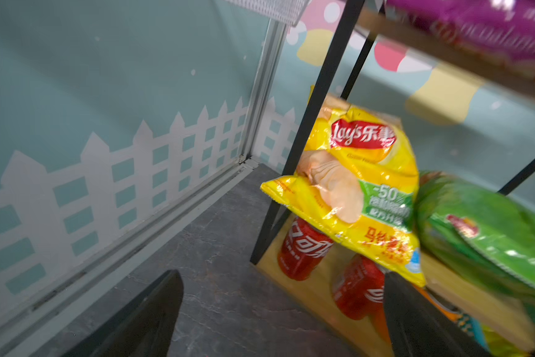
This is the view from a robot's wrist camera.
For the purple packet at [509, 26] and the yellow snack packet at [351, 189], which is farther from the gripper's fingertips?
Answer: the purple packet
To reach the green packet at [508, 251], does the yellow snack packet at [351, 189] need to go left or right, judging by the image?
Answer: right
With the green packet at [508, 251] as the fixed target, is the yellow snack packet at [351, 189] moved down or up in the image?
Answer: down
